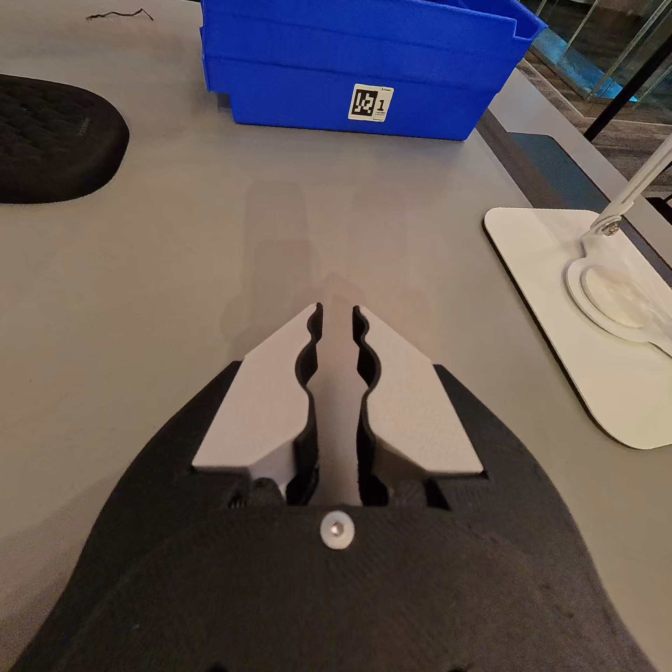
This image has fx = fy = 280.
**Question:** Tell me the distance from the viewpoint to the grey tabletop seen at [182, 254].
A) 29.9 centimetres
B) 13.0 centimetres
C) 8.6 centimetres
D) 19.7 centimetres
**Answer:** D) 19.7 centimetres

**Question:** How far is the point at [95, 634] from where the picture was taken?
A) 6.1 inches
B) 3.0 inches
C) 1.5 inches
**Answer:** C) 1.5 inches

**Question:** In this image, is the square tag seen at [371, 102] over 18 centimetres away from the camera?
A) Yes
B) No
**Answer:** A) Yes

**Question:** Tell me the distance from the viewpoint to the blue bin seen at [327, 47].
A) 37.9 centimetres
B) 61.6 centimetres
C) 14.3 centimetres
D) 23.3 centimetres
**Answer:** D) 23.3 centimetres

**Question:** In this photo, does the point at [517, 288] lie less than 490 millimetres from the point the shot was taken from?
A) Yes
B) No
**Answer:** A) Yes

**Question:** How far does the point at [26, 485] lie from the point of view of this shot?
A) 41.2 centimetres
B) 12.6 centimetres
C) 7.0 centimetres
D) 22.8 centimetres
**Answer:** B) 12.6 centimetres

